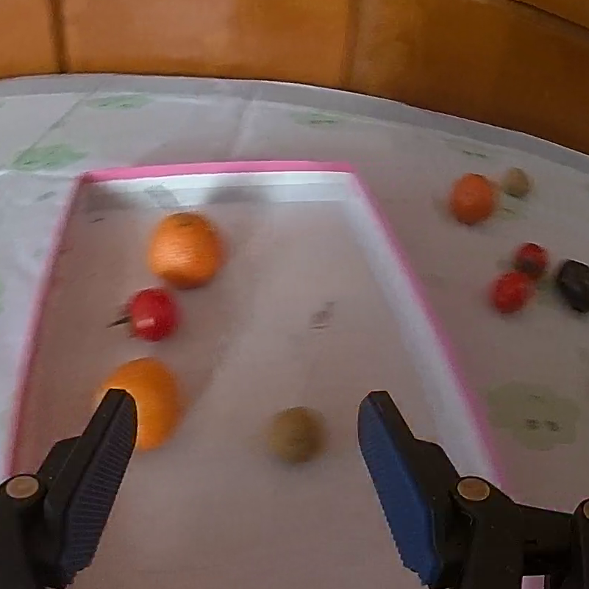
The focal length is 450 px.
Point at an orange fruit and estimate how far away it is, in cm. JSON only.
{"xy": [185, 254], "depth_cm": 22.8}
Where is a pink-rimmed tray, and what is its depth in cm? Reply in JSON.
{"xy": [247, 587], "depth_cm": 13.9}
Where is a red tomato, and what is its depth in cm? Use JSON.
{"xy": [512, 287], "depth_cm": 24.4}
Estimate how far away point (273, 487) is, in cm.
16.9
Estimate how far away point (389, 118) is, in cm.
43.8
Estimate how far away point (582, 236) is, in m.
0.33
